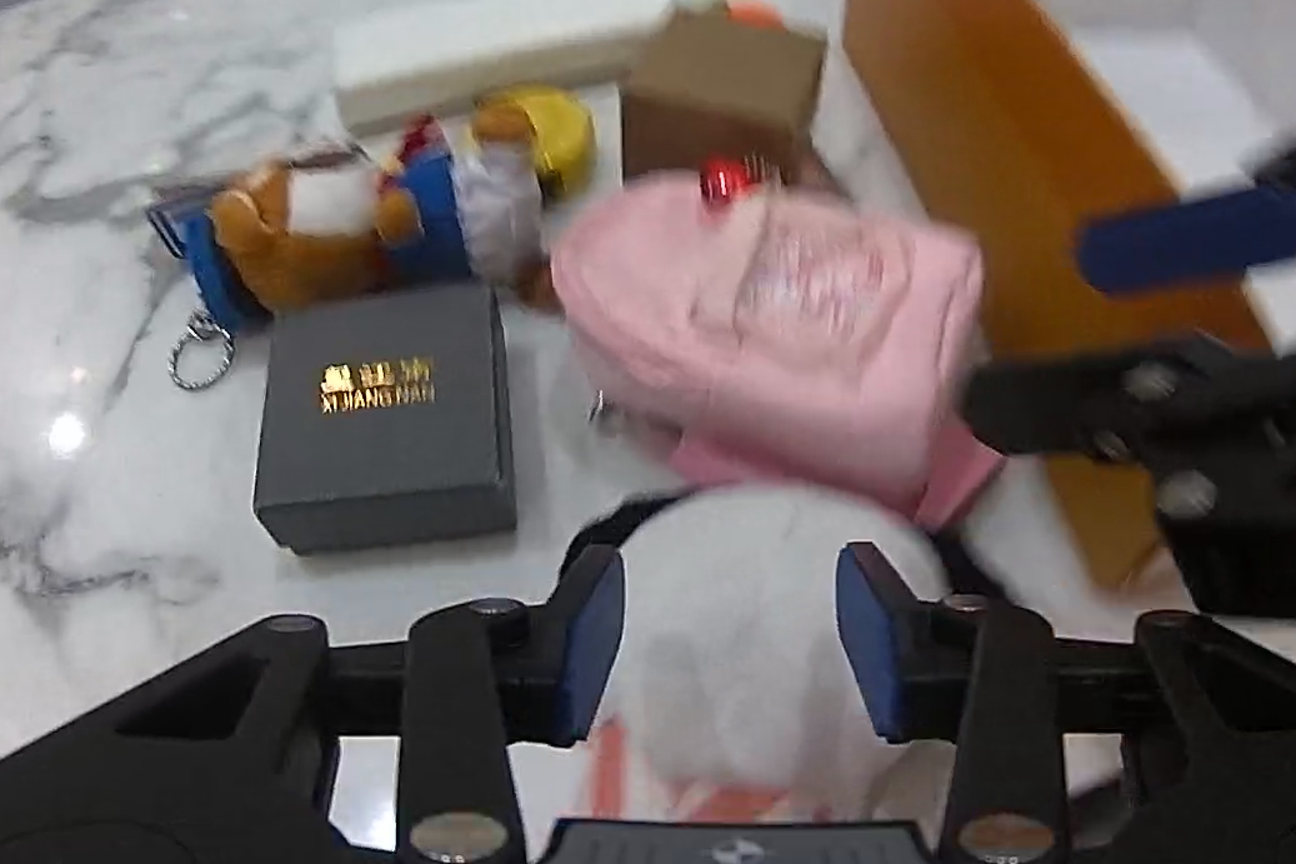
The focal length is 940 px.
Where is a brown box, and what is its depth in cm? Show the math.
Pixel: (715, 85)
Endpoints: (621, 95), (817, 93)
Apparent size = √((817 − 621)² + (95 − 93)²) = 196 px
Physical size ≈ 6.5 cm
Depth = focal length × physical size ÷ apparent size = 940 × 6.5 ÷ 196 = 31.2 cm
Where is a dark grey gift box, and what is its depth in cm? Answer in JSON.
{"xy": [389, 395], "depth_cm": 26.2}
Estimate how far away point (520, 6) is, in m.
0.401
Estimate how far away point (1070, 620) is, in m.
0.262
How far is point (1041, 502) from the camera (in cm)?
28.9
